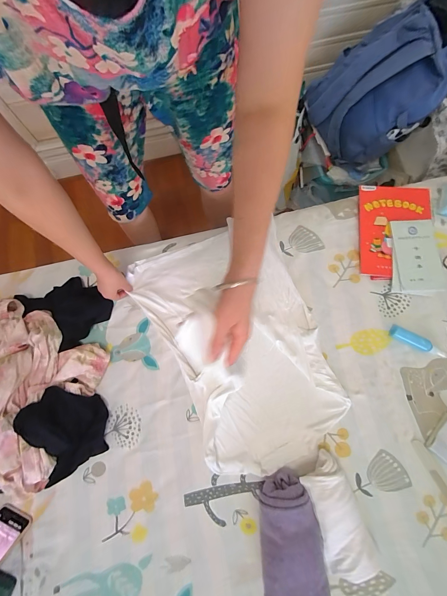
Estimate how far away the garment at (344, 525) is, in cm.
54.5
